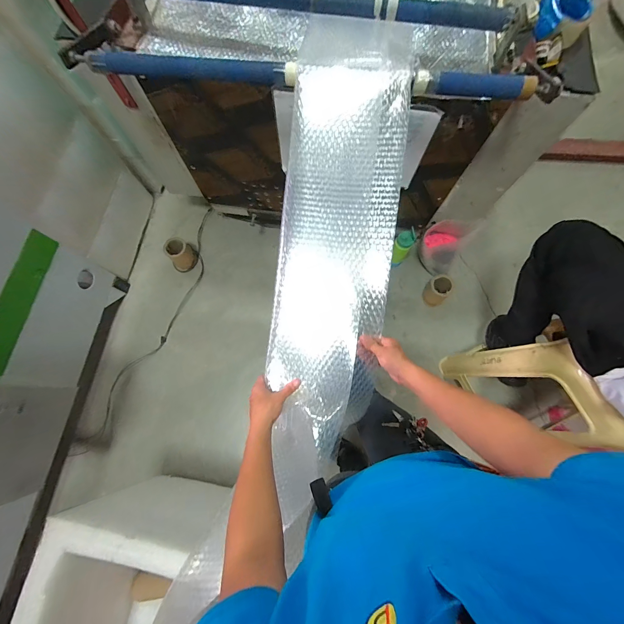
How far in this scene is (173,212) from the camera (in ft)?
4.83

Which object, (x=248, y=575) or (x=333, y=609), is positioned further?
(x=248, y=575)

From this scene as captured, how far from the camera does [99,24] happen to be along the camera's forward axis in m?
0.69

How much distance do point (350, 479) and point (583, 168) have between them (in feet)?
6.17

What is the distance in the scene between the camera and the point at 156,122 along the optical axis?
90.8 cm

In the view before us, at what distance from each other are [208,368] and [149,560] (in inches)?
31.44

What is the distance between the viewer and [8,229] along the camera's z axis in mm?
871

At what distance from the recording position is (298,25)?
2.377 ft

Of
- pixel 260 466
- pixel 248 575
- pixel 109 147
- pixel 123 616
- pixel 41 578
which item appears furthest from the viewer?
pixel 109 147

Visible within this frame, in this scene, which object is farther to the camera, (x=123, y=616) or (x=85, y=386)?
(x=85, y=386)

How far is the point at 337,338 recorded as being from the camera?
0.58 metres

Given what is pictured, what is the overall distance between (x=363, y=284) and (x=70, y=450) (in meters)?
1.39

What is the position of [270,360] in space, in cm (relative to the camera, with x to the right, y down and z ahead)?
(-8.3, 9.8, 59.0)

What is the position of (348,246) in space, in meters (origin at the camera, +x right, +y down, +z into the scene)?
(0.072, -0.127, 0.563)

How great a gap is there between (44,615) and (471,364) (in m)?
1.33

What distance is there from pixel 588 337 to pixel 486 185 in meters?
0.56

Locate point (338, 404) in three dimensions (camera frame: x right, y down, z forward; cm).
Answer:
(4.9, 17.3, 54.1)

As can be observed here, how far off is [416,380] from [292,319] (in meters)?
0.26

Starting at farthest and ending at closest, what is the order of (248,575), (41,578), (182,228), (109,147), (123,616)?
1. (182,228)
2. (109,147)
3. (123,616)
4. (41,578)
5. (248,575)

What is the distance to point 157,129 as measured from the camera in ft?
3.08

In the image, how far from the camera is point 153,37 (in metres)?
0.70

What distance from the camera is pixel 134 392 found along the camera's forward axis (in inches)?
49.59
